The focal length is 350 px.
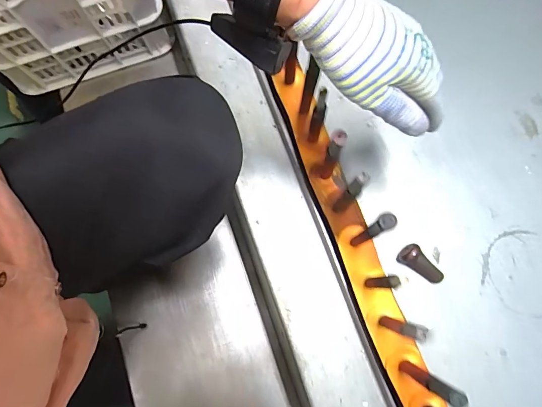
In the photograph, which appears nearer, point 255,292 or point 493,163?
point 493,163

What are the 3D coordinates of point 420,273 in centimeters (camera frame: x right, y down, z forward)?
(19.7, 9.2, 47.2)

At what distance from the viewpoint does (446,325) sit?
1.528 feet

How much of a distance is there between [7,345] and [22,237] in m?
0.079

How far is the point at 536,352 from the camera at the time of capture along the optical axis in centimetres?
45.7

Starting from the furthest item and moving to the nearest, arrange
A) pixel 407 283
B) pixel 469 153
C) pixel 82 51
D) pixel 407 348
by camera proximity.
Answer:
pixel 82 51, pixel 469 153, pixel 407 283, pixel 407 348

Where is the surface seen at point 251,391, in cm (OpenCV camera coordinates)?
(-3.3, 31.7, 59.4)

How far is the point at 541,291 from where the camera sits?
1.563 ft

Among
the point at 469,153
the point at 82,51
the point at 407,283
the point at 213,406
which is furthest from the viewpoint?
the point at 82,51

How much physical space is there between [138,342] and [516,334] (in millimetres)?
572

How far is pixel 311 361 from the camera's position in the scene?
0.449m

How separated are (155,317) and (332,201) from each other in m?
0.394

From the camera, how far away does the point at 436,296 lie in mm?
474

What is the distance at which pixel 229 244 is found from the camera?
26.38 inches

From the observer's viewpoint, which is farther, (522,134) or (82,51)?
(82,51)

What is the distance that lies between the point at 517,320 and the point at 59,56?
34.05 inches

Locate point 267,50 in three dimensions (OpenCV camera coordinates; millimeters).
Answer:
(-3, -130, 298)

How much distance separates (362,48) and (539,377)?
1.518 feet

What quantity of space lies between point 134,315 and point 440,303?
50.3cm

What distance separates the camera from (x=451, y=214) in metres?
0.495

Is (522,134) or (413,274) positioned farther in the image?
(522,134)

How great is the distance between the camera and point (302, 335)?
1.497 ft

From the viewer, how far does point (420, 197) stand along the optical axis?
502mm
